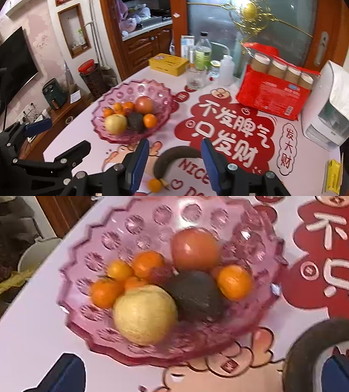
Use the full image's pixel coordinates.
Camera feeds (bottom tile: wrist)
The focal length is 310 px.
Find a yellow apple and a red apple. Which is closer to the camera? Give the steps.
Yellow apple: at (145, 313), depth ~ 29.9 cm
Red apple: at (195, 248), depth ~ 37.8 cm
Depths: 29.9 < 37.8
Answer: yellow apple
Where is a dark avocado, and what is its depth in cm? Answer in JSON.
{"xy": [197, 295], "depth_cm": 33.6}
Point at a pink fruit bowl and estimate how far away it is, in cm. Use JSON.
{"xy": [112, 244], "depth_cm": 42.5}
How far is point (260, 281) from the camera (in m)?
0.349
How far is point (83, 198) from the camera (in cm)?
144.1
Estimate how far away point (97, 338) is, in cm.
30.5
